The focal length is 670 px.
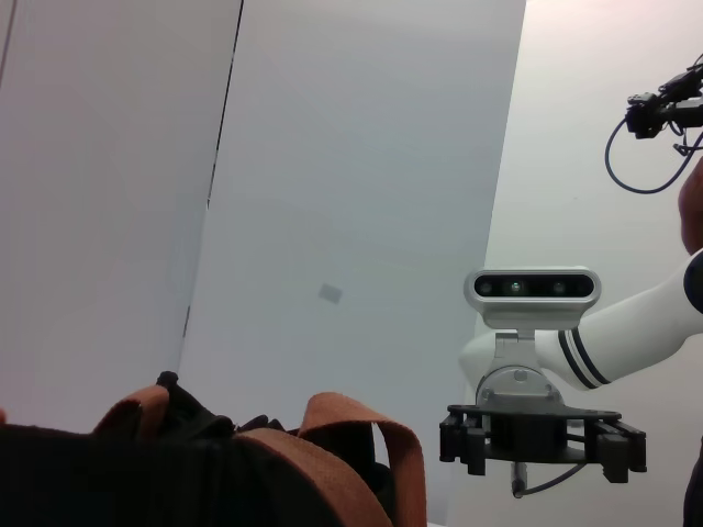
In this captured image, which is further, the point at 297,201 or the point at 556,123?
the point at 556,123

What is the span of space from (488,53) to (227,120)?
1.250 ft

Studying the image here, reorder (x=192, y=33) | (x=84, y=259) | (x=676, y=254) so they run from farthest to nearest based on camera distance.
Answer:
(x=676, y=254), (x=192, y=33), (x=84, y=259)

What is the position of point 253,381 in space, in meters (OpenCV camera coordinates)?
(-0.129, 0.163, 0.948)

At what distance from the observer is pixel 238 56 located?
986 millimetres

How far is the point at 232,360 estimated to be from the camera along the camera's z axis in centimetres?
95.4

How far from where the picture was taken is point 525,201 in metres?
1.87

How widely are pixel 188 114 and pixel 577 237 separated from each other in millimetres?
1279

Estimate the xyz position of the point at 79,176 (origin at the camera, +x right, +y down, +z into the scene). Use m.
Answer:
(-0.276, -0.095, 0.703)

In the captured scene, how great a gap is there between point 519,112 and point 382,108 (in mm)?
1059

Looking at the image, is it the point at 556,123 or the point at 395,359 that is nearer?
the point at 395,359

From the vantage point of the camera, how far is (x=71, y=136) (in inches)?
26.81

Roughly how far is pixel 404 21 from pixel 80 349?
0.61 metres

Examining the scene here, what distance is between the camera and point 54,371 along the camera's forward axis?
723 millimetres

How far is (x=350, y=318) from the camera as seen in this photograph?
0.93 m

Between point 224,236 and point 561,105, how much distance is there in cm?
125.2

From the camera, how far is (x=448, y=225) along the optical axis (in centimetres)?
92.4

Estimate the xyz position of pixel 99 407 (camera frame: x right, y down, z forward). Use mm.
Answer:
(-295, 170, 812)

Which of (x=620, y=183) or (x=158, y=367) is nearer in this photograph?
(x=158, y=367)

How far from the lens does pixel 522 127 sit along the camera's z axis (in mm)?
1885

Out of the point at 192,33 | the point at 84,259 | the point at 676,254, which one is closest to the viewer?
the point at 84,259

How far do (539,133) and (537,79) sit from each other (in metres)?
0.15

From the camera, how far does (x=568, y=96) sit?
6.108ft
